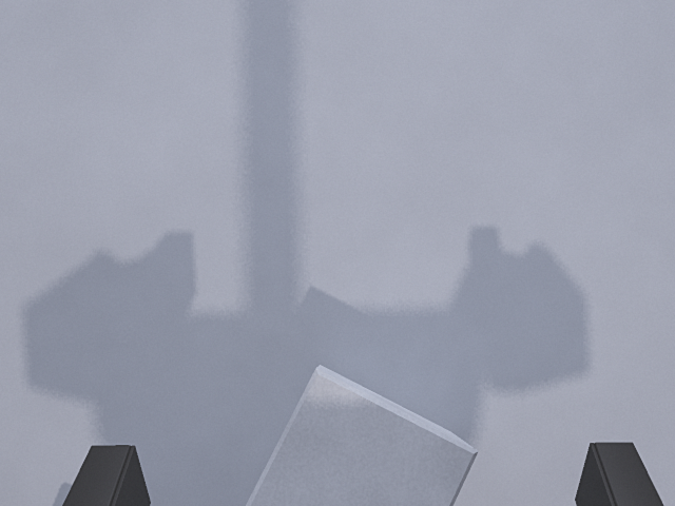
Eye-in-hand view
Operator: Which has more distance from the camera: pixel 386,7 or the block at 361,452?
Robot: pixel 386,7
Operator: Looking at this photo, what's the depth of pixel 460,421 (cm)?
Robot: 22.4 centimetres
Operator: Report the depth value at pixel 464,10. (Unit: cm)
Robot: 24.3 centimetres
